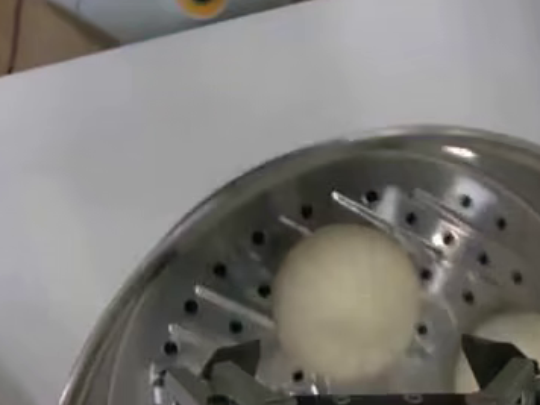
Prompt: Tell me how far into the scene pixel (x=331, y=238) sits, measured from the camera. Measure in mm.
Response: 233 millimeters

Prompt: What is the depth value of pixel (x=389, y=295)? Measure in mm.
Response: 220 millimeters

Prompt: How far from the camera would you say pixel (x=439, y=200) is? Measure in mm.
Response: 255 millimeters

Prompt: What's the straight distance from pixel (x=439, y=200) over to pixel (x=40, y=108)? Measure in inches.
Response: 11.6 inches

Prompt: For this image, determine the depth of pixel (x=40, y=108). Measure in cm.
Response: 39.4 centimeters

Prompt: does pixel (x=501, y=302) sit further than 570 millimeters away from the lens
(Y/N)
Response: N

